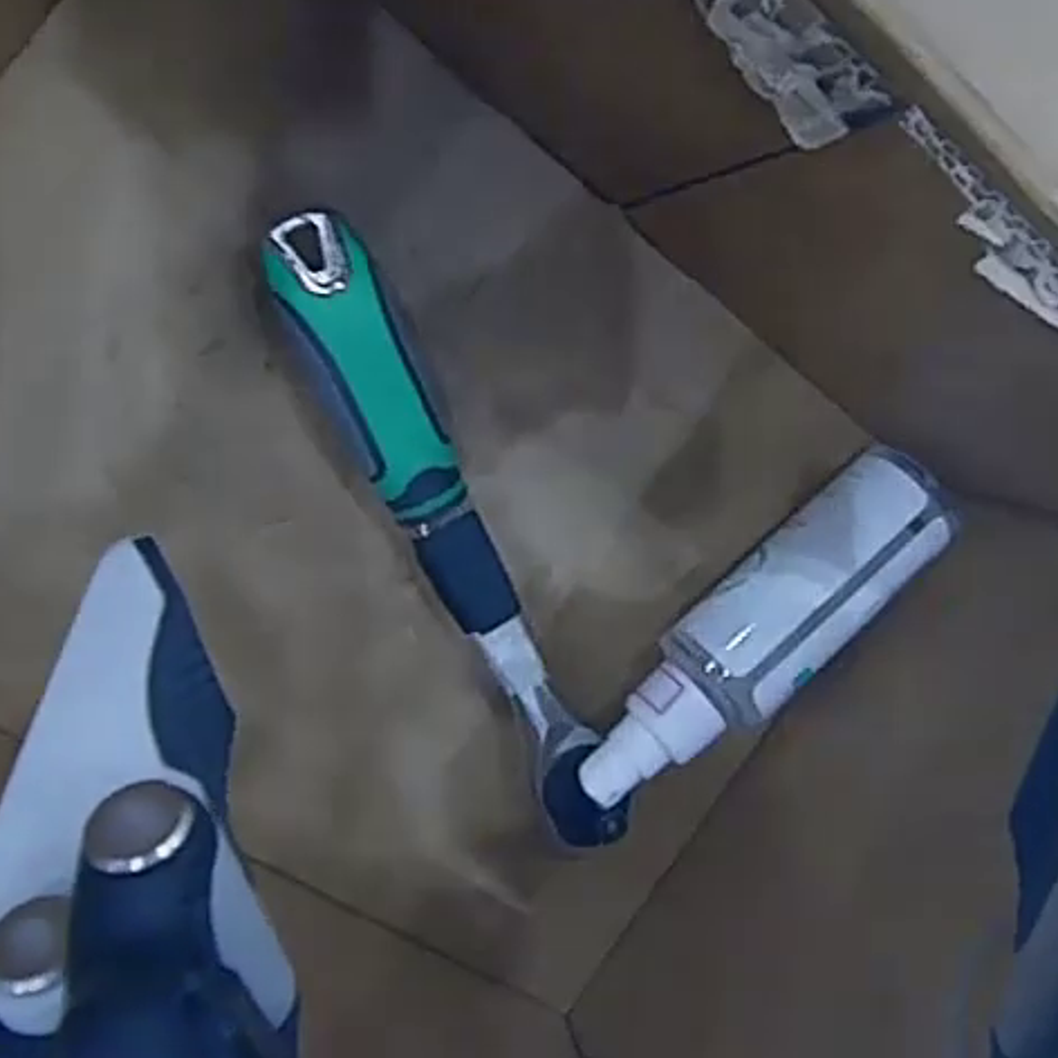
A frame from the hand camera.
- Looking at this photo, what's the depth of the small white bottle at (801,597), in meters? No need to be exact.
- ~0.33 m
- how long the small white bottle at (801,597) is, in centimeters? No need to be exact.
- ~14 cm
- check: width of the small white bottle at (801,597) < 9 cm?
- Yes
